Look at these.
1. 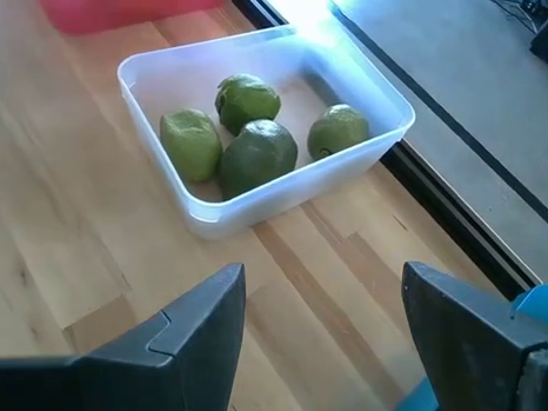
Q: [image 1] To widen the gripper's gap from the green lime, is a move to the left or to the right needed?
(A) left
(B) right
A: B
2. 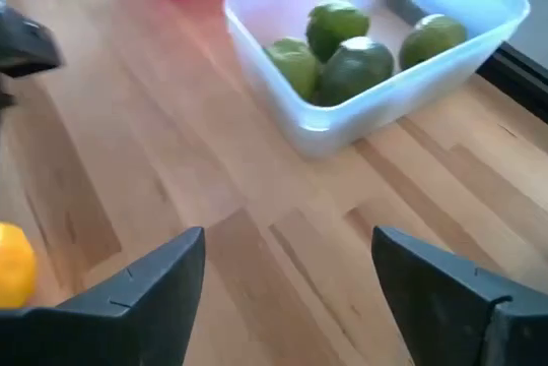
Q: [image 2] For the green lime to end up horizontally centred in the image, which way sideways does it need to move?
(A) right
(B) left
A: B
